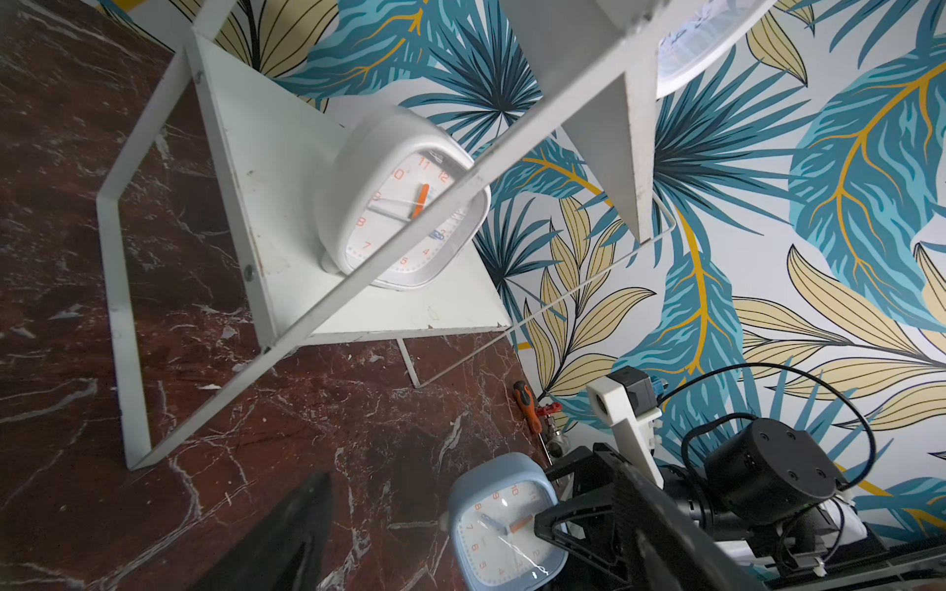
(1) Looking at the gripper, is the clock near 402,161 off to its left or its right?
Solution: left
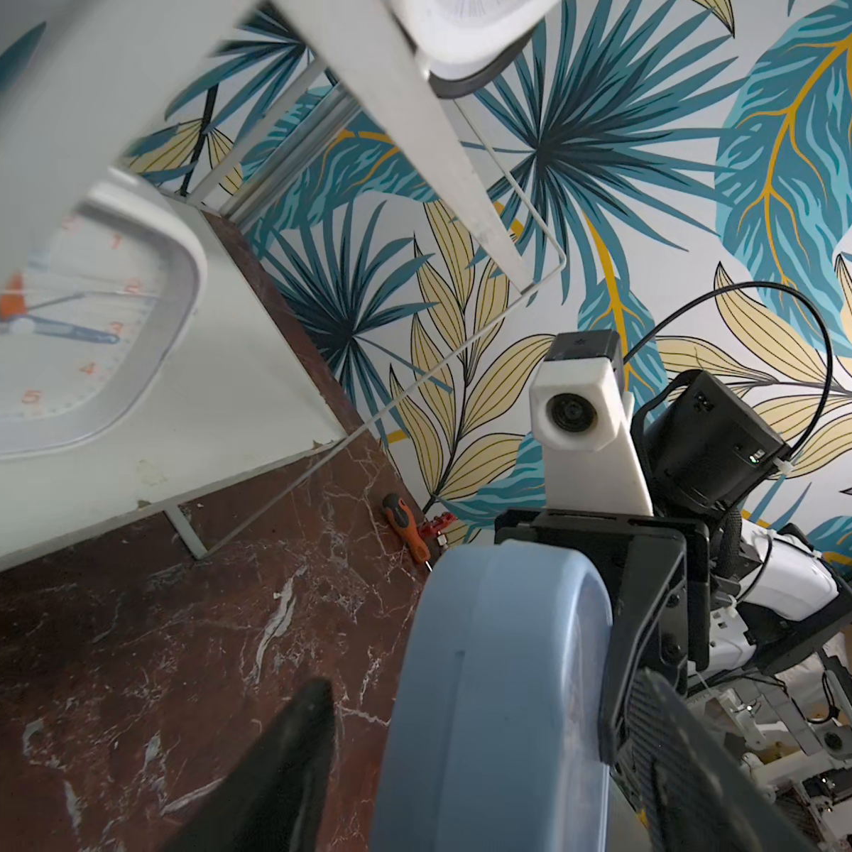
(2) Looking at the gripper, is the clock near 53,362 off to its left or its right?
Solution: left
